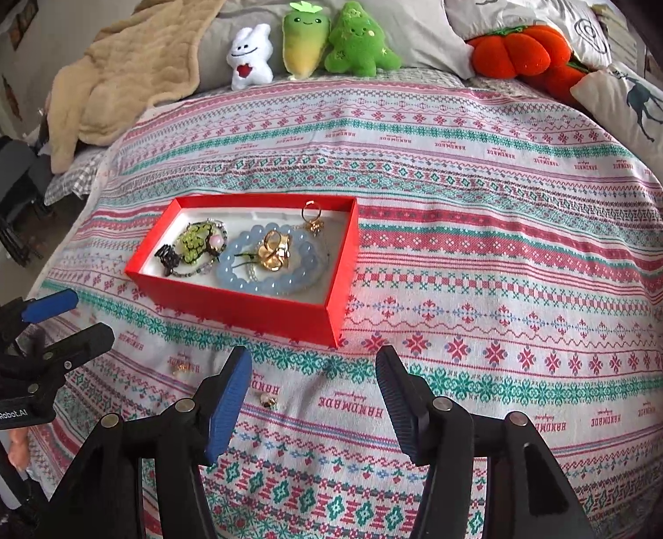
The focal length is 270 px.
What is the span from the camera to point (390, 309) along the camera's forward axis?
19.6 cm

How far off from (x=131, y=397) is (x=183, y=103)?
58.6cm

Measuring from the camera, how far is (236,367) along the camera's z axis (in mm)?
92

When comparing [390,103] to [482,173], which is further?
[390,103]

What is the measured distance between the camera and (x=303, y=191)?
10.67 inches

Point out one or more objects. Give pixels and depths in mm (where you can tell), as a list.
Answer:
- deer pillow [633,104]
- blue bead bracelet [271,287]
- green bead bracelet [193,245]
- green tree [359,40]
- beige blanket [125,73]
- red box [244,314]: 174 mm

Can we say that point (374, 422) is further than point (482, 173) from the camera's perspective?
No

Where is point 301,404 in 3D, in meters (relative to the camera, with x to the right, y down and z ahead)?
(-0.019, 0.088, 0.161)

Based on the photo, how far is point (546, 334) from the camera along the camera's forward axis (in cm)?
15.3

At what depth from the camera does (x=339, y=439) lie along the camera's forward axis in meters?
0.144

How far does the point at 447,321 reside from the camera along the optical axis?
17.9 centimetres

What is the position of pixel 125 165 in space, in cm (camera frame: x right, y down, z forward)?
(-47.6, -25.5, 46.8)

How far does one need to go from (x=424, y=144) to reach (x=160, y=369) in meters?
0.379

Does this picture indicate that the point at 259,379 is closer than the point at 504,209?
Yes

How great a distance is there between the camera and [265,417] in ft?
0.522

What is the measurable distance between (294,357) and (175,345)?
4.44 inches

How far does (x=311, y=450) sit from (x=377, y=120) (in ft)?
1.244

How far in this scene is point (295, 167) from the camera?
28.8cm
